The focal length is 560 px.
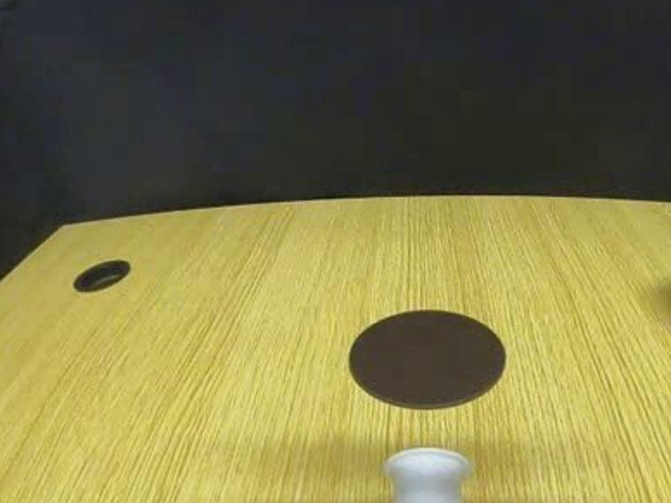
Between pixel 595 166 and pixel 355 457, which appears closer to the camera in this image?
pixel 355 457

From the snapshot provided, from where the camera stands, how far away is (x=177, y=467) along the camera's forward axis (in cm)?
27.9

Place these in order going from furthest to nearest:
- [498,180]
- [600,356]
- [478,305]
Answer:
[498,180], [478,305], [600,356]

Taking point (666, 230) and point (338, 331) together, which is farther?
point (666, 230)

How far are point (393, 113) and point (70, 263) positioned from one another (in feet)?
1.217

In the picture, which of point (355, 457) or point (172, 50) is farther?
point (172, 50)

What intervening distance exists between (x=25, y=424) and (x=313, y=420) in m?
0.211

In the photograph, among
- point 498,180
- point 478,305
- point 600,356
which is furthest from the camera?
point 498,180

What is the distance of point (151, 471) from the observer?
27.9 cm

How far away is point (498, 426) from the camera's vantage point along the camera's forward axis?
279mm

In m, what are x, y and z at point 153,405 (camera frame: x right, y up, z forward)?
(-0.120, -0.105, 0.330)

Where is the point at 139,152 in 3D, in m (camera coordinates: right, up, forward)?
(-0.220, 0.133, 0.590)

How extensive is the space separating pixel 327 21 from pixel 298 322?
32.0 cm

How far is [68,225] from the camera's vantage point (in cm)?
64.9

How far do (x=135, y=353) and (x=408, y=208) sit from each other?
1.003 ft

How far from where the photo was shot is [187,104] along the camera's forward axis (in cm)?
55.2

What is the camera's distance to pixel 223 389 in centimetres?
33.5

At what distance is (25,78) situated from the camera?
541mm

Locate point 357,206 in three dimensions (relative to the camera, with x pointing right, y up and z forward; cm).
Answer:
(2.1, 5.3, 56.7)

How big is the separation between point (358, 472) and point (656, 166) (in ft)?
1.571

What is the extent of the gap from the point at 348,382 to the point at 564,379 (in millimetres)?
134

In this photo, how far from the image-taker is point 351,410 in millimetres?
306

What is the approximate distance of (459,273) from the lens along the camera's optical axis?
42.9cm
